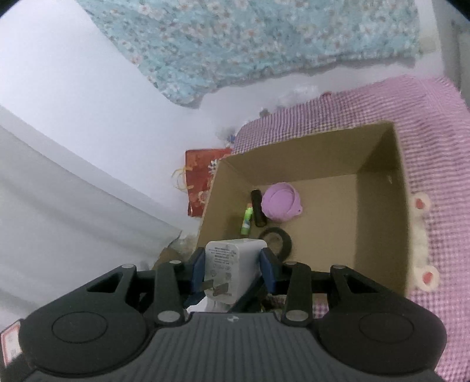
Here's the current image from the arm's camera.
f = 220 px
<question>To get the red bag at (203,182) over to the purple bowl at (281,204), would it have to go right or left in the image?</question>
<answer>right</answer>
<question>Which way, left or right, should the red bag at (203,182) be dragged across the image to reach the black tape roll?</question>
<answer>right</answer>
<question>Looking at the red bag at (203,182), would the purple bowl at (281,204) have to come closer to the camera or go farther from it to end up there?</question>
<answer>farther</answer>
